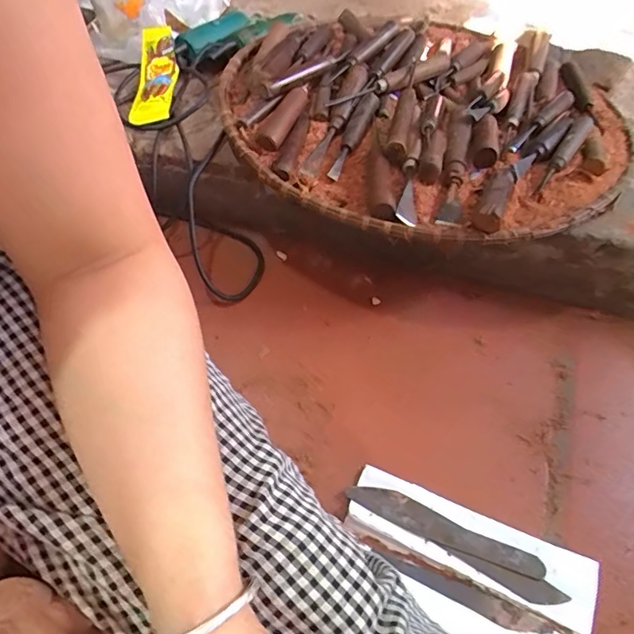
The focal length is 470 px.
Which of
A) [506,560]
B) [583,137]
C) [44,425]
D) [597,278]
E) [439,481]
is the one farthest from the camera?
[583,137]

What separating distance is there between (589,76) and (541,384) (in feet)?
1.947

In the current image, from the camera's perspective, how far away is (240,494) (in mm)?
259

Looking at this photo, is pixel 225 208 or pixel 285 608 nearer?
pixel 285 608

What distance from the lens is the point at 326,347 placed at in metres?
0.533

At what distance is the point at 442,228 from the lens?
474 mm

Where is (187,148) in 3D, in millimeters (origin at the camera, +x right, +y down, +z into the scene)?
(-154, -201, 566)

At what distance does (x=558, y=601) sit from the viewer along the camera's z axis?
0.388 meters

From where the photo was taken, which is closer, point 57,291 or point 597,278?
point 57,291

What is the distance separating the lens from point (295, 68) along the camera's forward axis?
0.621 meters

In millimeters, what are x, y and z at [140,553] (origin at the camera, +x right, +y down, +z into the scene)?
(-79, 105, 211)

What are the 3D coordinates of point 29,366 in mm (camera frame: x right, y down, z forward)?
(-163, 28, 269)

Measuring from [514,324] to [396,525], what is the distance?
275mm

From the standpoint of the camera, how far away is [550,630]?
0.378 meters

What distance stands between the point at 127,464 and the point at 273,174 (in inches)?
14.33

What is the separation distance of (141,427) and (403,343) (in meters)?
0.355

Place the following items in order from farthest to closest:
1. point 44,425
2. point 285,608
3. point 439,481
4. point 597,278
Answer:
point 597,278, point 439,481, point 44,425, point 285,608

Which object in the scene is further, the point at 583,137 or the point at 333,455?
the point at 583,137

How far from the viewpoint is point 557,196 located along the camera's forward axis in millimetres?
519

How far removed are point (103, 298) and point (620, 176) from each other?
22.46 inches

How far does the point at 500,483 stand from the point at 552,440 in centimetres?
7.5

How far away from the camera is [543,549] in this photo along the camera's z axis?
411 millimetres

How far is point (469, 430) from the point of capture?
18.88 inches
